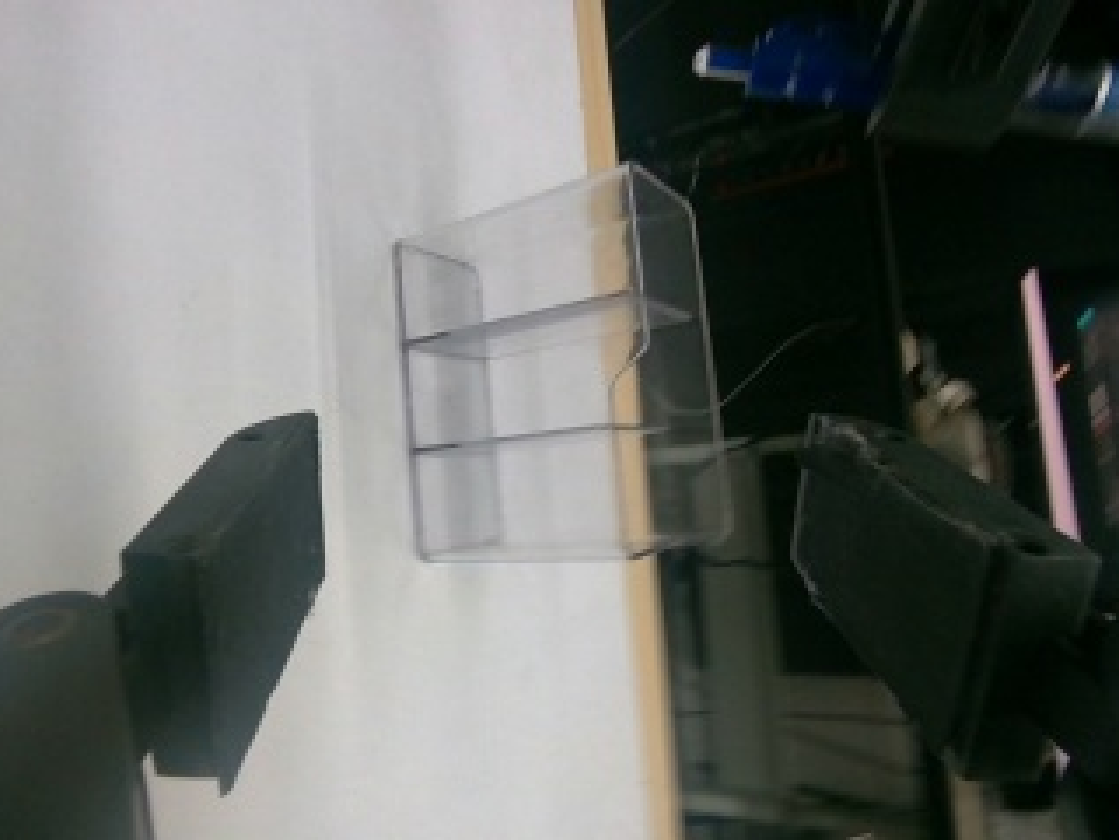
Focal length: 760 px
From this photo, how wide is the holder?
[A] 12 cm
[B] 25 cm
[C] 6 cm
[D] 3 cm
[A]
camera to the holder distance pls
[A] 12 cm
[B] 26 cm
[C] 54 cm
[B]
